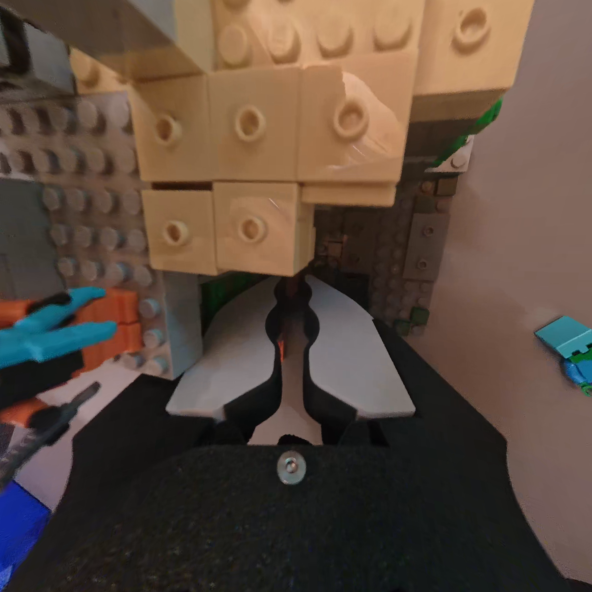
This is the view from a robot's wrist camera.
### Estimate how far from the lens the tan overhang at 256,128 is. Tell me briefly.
0.043 m.

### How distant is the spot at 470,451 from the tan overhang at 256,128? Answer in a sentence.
The distance is about 0.080 m.

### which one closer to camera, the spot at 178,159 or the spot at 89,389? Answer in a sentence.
The spot at 178,159 is closest.

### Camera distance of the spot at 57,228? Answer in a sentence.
The depth is 0.058 m.

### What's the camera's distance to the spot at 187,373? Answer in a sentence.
That's 0.072 m.

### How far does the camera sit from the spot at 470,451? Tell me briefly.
0.056 m from the camera.

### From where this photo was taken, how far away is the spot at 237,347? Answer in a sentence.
It's 0.082 m away.

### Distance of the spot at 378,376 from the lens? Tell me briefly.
Looks like 0.073 m.

